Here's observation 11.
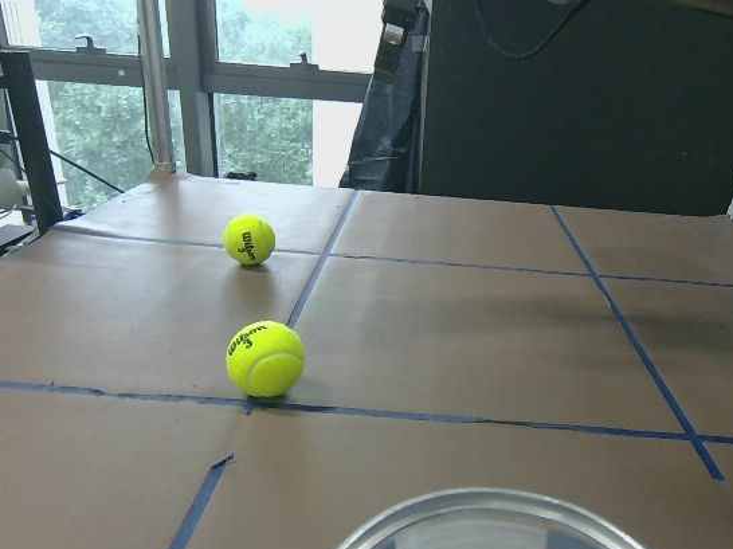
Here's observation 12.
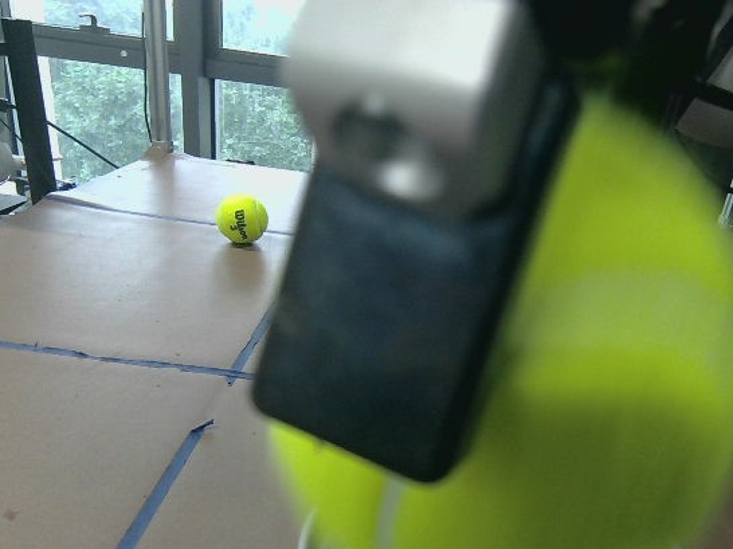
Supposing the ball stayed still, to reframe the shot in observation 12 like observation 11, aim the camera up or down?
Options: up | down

up

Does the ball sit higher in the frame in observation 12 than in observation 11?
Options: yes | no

yes

